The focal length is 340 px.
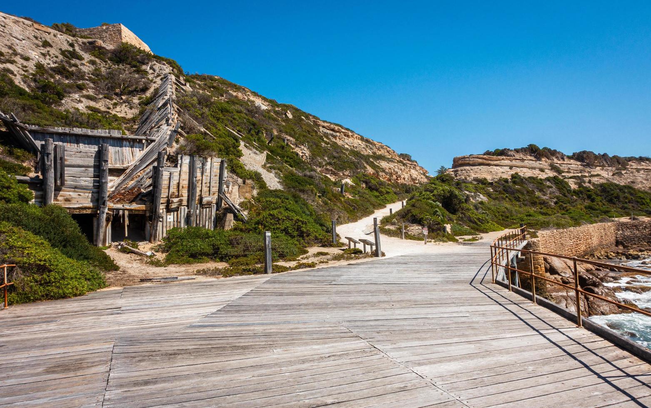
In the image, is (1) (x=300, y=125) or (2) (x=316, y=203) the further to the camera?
(1) (x=300, y=125)

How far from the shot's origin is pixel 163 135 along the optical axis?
15781mm

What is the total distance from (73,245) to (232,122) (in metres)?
25.1

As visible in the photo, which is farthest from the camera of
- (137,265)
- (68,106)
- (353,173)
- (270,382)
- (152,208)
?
(353,173)

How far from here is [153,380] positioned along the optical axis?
3.47m

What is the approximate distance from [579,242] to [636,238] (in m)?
10.2

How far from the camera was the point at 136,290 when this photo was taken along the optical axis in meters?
7.59

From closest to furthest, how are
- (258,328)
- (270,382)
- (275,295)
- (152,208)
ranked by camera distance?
(270,382)
(258,328)
(275,295)
(152,208)

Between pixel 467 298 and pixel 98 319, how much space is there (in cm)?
683

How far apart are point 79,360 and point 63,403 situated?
3.51ft

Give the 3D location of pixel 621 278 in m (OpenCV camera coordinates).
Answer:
(15.81, 3.98, 18.23)

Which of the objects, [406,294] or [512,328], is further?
[406,294]

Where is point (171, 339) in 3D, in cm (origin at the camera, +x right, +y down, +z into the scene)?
(-210, 186, 465)

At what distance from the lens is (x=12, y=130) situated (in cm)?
1295

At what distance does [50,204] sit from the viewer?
35.2 feet

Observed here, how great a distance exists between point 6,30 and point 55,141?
22.7m

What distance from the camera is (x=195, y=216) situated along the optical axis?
14.4 meters

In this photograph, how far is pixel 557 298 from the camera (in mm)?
13984

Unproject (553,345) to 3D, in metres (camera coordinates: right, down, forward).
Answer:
(3.03, 1.88, 4.54)

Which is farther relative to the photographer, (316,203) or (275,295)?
(316,203)

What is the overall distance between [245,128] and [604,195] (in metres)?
55.2

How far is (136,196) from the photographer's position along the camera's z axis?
13.4 metres

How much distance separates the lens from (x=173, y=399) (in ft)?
10.2
